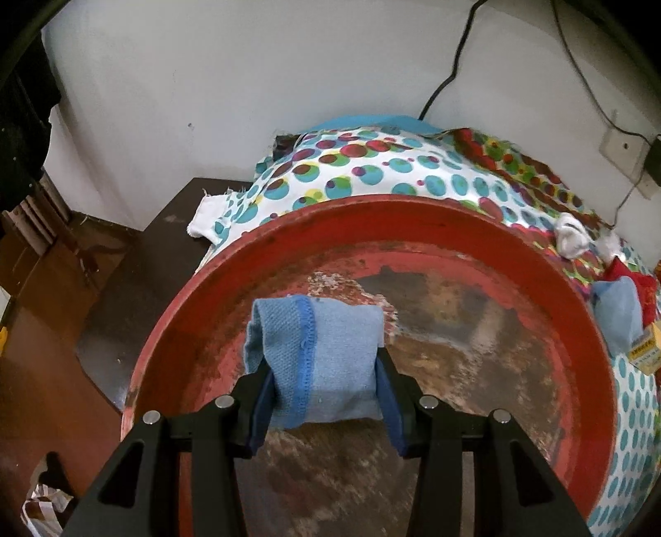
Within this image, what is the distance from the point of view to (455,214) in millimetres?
168

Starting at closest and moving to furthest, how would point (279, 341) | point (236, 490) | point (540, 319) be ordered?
point (236, 490) → point (279, 341) → point (540, 319)

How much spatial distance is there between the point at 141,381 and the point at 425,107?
1.298ft

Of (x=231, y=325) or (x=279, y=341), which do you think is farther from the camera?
(x=231, y=325)

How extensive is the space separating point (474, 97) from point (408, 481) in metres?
0.401

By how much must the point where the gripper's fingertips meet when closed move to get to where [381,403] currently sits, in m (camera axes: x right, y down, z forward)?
(0.023, 0.014, -0.037)

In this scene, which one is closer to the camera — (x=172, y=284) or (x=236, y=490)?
(x=236, y=490)

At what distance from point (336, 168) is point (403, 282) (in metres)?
0.127

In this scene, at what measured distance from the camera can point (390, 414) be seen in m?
0.080

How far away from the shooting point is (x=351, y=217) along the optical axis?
17.2 centimetres

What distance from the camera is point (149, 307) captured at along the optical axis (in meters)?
0.335

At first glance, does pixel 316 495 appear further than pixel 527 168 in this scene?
No

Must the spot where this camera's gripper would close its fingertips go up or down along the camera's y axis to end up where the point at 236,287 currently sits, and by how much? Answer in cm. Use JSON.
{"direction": "up", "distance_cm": 3.3}

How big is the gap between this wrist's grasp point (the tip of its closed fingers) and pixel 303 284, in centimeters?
5.8

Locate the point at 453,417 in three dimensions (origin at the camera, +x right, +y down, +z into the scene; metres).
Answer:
(0.040, 0.042, 0.065)

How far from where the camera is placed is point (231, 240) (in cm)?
20.1

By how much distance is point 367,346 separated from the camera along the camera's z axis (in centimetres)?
10.7

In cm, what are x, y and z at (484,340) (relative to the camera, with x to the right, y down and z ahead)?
(11.0, 3.9, 14.9)

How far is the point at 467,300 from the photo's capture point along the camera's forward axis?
16.7cm

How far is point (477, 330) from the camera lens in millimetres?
153

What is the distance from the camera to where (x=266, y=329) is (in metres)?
0.097

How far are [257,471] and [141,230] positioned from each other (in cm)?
123.1

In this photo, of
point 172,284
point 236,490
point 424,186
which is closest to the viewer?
point 236,490

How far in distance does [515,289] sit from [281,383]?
0.194 metres

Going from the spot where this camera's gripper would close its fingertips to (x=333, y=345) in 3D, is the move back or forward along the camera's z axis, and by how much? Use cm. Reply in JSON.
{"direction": "back", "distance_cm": 2.8}

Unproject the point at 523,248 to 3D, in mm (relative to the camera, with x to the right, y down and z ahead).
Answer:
(153, -28, 152)

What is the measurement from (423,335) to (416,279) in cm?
4.4
